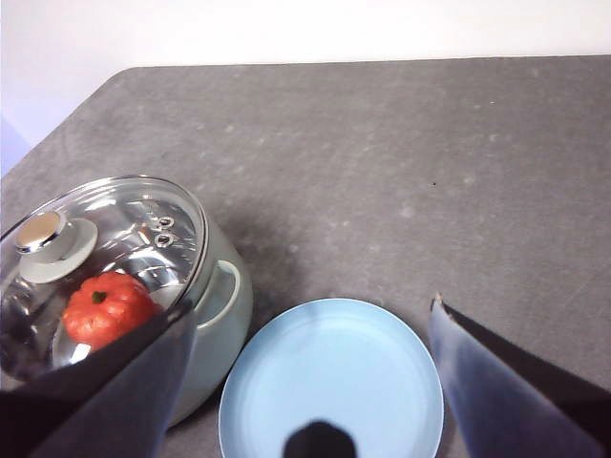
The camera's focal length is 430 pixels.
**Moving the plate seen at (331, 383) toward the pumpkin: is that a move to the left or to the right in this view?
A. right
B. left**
B

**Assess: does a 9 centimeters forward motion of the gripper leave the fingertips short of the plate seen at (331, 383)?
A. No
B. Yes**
B

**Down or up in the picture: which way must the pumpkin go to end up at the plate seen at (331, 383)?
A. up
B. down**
B

